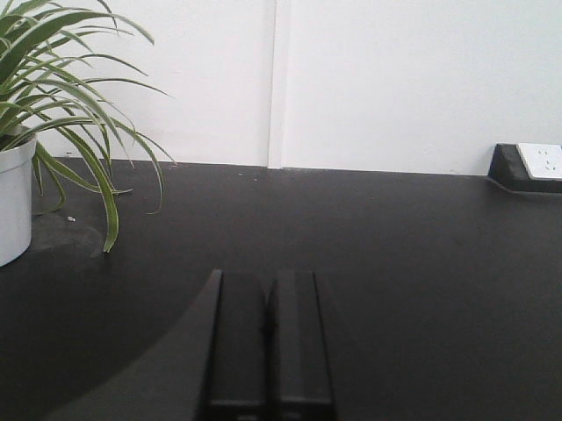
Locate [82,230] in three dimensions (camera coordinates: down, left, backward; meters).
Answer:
(0.050, 0.242, -0.559)

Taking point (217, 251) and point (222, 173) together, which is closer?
point (217, 251)

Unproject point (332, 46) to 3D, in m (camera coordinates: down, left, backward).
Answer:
(-0.261, -0.111, -0.782)

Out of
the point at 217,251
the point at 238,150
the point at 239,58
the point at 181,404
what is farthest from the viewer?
the point at 238,150

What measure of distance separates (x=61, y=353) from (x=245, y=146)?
0.550 metres

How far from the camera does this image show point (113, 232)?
20.89 inches

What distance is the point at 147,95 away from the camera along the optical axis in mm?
804

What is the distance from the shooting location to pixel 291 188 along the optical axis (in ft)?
2.447

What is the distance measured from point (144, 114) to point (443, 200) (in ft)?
1.828

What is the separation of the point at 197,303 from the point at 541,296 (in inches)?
19.03

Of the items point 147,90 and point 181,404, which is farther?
point 147,90

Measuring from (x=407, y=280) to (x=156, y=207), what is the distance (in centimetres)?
36.6

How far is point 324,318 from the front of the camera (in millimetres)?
94

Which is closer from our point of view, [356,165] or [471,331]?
[471,331]

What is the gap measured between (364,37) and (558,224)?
0.436 meters

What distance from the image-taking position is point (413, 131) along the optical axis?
84.1cm

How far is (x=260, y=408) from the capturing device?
7.3 cm

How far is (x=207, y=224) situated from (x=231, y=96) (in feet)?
1.021

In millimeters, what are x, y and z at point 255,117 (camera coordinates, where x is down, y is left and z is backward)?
(-139, 28, -824)

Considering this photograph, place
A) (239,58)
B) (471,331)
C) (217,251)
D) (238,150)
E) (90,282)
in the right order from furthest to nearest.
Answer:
(238,150), (239,58), (217,251), (90,282), (471,331)

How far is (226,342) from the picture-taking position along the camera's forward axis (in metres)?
0.087

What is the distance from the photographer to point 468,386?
0.340 metres

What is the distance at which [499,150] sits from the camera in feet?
2.757
